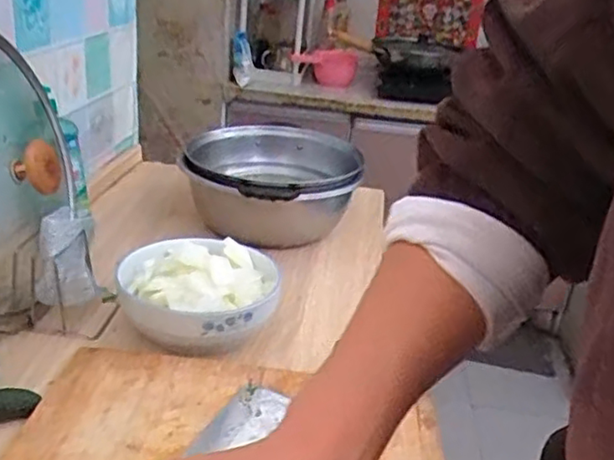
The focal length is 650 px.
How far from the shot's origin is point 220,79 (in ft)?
6.473

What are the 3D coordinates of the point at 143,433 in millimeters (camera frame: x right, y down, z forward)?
(-141, 175, 551)

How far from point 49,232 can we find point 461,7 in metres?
1.809

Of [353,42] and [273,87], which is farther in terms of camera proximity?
[353,42]

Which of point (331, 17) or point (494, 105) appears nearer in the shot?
point (494, 105)

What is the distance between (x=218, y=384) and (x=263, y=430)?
82 mm

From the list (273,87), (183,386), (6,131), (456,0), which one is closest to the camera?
(183,386)

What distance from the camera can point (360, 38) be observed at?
216.0cm

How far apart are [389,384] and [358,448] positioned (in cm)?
3.2

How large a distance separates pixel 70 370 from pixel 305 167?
0.571 metres

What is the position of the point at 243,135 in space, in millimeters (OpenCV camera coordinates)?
(-103, -153, 1056)

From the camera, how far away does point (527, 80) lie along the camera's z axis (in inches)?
11.19

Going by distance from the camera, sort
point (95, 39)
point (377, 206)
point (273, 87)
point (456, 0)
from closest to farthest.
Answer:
point (95, 39), point (377, 206), point (273, 87), point (456, 0)

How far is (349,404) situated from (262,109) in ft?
5.384

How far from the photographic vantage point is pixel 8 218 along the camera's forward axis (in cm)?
81.0

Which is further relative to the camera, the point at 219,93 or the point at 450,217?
the point at 219,93

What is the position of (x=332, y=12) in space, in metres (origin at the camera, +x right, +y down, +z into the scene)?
(0.080, -0.675, 2.046)

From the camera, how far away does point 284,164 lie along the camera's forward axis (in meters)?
1.078

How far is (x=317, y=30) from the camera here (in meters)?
2.002

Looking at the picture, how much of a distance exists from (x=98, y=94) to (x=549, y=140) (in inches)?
33.49

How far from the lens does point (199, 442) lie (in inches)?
21.49

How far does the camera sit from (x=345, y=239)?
0.972 meters

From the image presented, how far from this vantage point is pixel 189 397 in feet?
1.972
